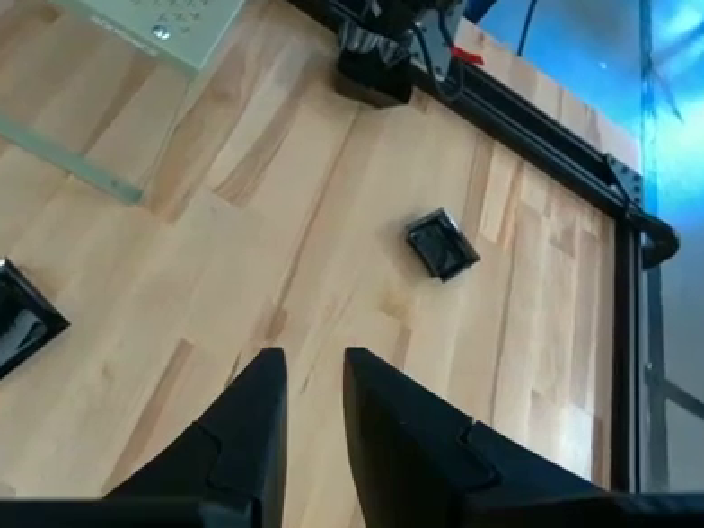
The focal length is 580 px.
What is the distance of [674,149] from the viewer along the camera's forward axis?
298.8 cm

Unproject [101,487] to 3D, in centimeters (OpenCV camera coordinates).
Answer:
(-15.3, 13.7, 33.5)

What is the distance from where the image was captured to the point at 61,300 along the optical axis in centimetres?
37.2

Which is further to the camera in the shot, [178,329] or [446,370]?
[446,370]

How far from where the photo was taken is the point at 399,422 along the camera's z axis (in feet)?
0.25

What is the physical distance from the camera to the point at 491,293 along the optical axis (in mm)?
592

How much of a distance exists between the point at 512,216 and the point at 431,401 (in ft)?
1.99

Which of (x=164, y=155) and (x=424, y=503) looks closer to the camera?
(x=424, y=503)

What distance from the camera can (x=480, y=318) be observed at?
568 mm

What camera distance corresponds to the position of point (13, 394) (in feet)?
1.09

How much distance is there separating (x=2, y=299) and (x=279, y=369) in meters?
0.32

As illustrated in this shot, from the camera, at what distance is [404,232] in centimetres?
56.8

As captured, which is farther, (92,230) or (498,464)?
(92,230)

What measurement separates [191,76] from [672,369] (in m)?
2.25

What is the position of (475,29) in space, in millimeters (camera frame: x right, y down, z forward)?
(156, -305, 794)

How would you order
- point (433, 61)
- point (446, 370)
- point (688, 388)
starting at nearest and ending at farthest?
1. point (446, 370)
2. point (433, 61)
3. point (688, 388)

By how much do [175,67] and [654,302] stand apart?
2330mm

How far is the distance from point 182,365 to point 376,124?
1.120 feet

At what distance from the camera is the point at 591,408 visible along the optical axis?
0.59 meters

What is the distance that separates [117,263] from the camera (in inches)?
15.95

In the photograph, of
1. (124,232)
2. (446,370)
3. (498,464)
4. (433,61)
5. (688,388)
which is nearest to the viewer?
(498,464)

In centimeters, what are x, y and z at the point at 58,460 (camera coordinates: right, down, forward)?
(-17.8, 11.9, 32.9)

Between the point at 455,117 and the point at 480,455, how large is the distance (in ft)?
2.18
